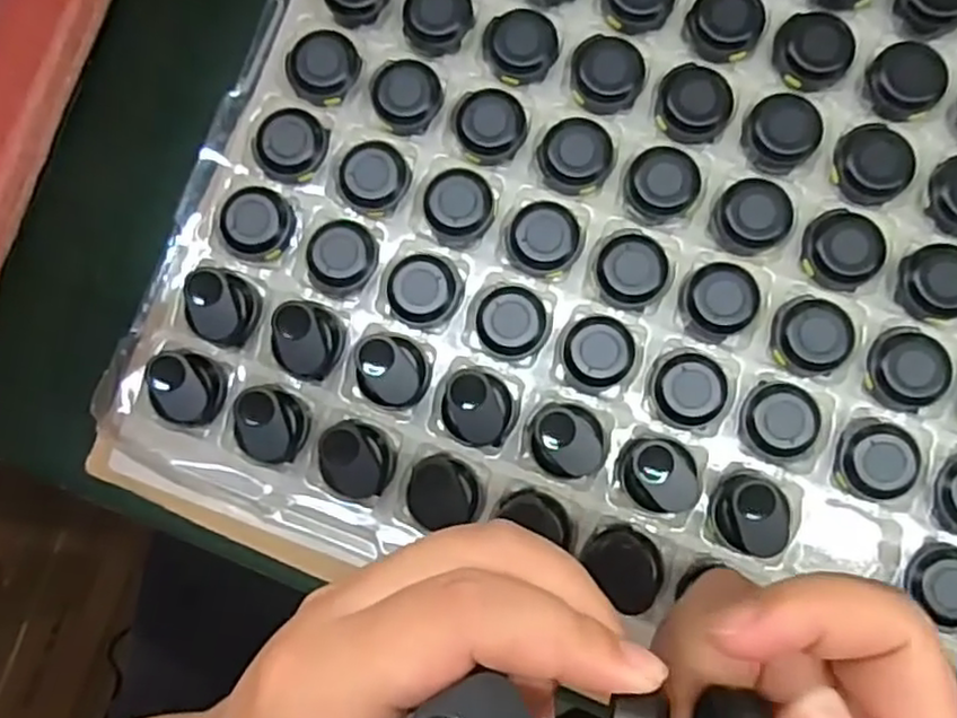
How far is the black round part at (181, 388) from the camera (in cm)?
29.8
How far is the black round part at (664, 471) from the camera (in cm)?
28.2
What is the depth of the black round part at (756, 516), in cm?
28.0
